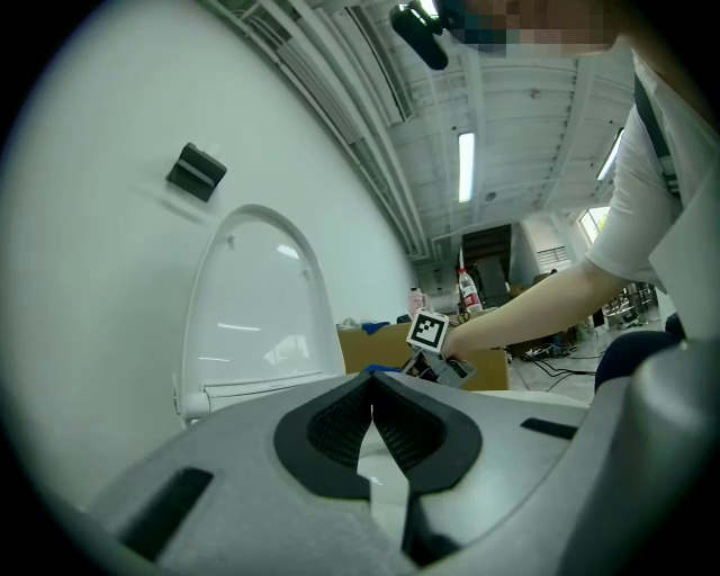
range to pixel column 432, row 273 - 4.3 metres.
pixel column 402, row 321 distance to camera - 0.9 metres.
pixel column 237, row 392 z-depth - 0.2 metres.
